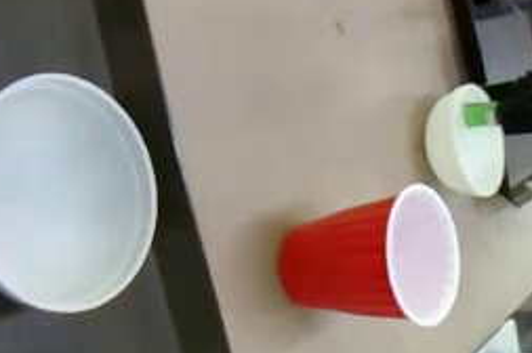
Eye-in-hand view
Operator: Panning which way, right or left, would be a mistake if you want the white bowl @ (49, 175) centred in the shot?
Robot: right
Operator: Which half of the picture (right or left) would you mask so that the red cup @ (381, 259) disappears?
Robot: right
